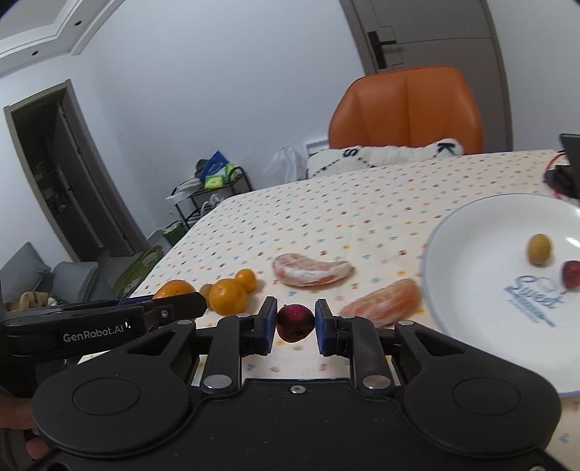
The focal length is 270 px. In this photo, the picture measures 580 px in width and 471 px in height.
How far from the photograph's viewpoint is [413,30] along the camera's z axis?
1087 millimetres

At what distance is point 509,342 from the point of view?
135mm

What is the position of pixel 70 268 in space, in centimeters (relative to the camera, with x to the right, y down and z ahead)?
(-149.4, 19.2, 130.2)

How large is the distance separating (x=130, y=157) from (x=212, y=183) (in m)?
1.16

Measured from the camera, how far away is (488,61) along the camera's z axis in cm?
102.7

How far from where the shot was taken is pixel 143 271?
220.5 centimetres

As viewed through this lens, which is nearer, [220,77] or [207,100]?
[220,77]

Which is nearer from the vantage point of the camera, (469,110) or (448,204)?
(448,204)

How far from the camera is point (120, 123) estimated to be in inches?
77.80

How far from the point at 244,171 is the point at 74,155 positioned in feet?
6.59

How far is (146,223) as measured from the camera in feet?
8.46

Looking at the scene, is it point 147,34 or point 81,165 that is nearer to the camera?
point 147,34

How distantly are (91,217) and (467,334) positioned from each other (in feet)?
11.64

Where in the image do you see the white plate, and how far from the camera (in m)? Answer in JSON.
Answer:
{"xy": [471, 290], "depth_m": 0.186}

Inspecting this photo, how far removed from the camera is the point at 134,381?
4.9cm

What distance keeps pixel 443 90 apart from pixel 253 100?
4.520 ft

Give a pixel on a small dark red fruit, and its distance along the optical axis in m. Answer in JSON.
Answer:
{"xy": [294, 322], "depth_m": 0.124}

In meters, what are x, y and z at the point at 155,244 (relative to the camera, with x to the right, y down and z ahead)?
(-1.503, 0.056, 2.576)

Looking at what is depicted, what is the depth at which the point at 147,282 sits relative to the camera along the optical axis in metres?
0.39
